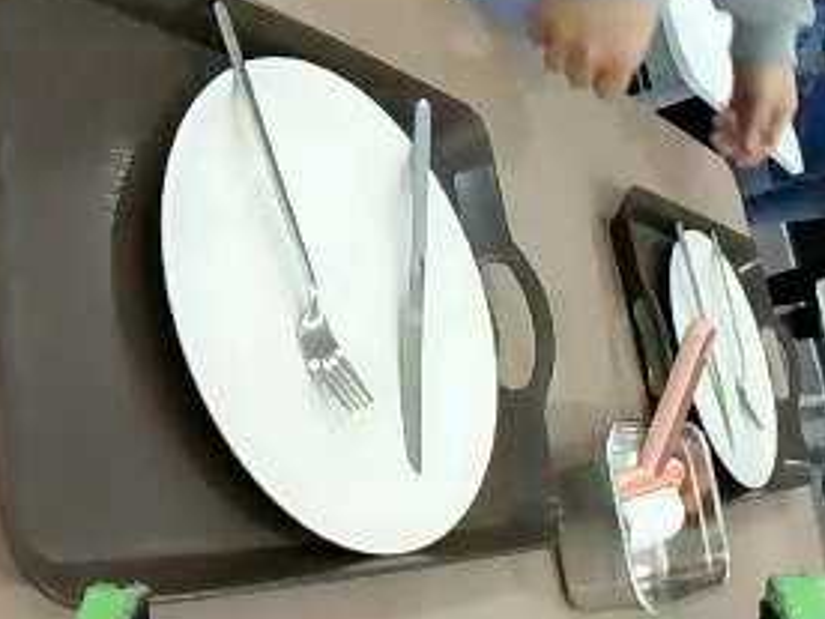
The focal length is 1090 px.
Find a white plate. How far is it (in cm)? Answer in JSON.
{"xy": [748, 447], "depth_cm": 103.1}
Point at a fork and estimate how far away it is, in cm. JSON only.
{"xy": [330, 366], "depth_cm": 52.0}
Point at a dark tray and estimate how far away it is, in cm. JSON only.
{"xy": [118, 476], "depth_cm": 41.1}
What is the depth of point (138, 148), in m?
0.470
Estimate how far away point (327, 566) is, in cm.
48.2
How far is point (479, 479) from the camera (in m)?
0.596
